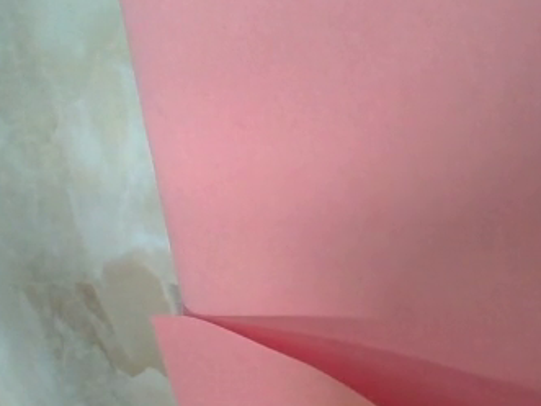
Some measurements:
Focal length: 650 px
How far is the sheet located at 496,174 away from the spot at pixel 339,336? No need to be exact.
~3 centimetres
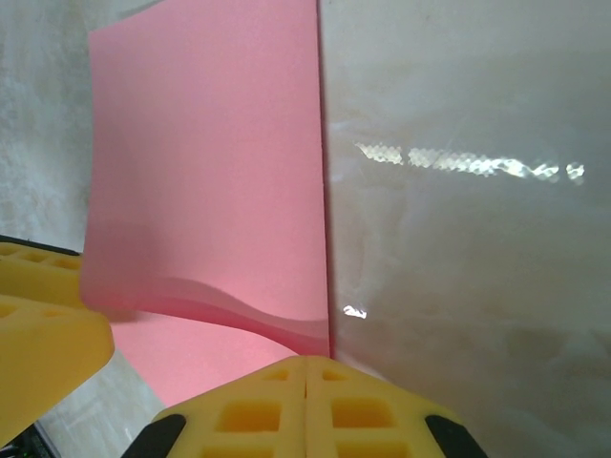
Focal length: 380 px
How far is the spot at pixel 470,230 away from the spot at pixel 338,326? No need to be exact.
~4 centimetres
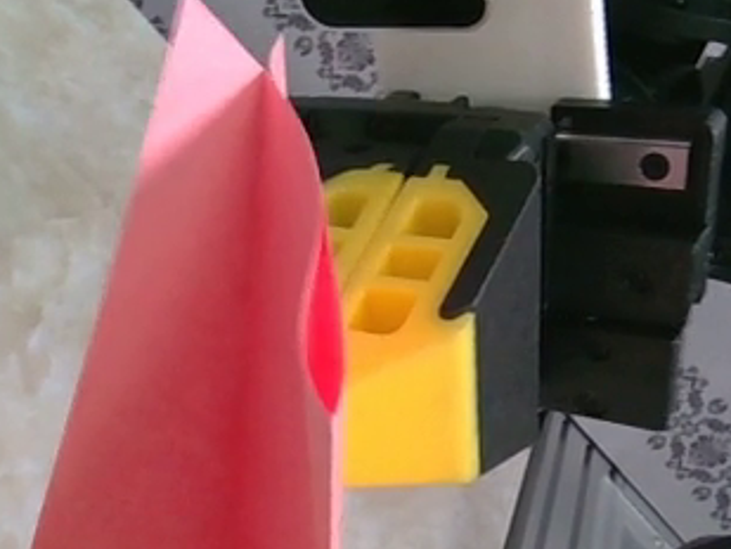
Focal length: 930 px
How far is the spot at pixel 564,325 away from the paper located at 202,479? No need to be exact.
~9 centimetres
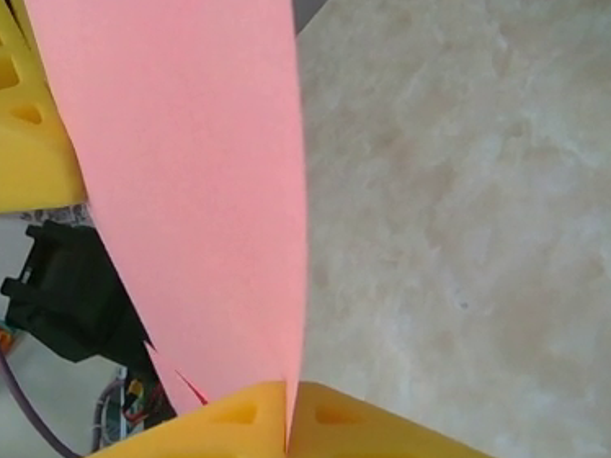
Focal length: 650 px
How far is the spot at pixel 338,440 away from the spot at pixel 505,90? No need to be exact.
~37 centimetres
